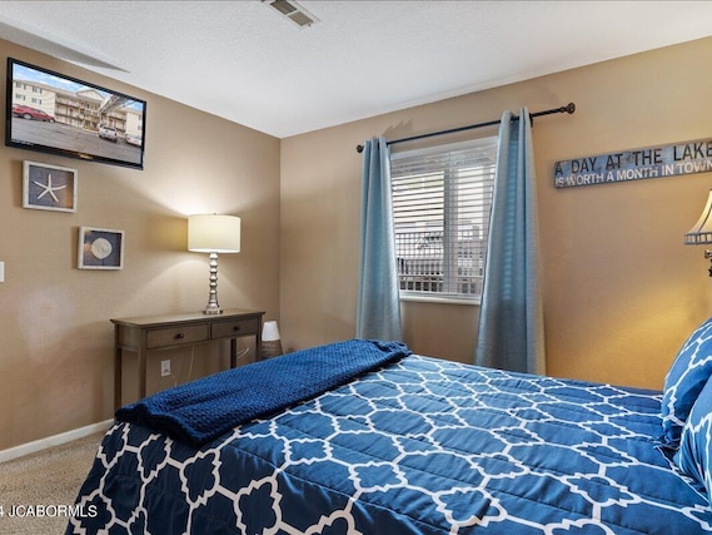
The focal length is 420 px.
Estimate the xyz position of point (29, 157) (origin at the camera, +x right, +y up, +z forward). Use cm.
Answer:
(-199, 67, 254)

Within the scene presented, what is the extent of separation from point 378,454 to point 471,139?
2665mm

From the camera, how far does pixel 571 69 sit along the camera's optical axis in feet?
9.08

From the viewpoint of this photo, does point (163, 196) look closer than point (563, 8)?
No

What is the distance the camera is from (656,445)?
112cm

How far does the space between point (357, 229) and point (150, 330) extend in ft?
6.07

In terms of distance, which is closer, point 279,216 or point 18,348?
point 18,348

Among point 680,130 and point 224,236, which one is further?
point 224,236

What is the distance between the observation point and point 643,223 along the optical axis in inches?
99.1

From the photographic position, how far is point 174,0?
6.97ft

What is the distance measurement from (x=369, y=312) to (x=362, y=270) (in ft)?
1.17

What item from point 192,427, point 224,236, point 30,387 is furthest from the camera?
point 224,236

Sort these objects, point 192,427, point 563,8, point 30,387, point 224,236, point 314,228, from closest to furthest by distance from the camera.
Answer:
point 192,427 < point 563,8 < point 30,387 < point 224,236 < point 314,228

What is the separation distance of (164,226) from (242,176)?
0.91 meters

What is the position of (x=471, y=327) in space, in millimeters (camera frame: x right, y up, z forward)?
(870, -454, 3146)

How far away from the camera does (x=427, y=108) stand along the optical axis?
11.1ft

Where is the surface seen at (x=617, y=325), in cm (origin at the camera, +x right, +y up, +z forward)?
(163, -36, 260)

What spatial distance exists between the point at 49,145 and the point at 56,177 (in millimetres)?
197

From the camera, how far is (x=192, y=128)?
136 inches

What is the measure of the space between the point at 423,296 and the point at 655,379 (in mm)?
1604

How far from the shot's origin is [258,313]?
3.41 meters

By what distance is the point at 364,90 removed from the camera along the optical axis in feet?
10.5

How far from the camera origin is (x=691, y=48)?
7.94ft
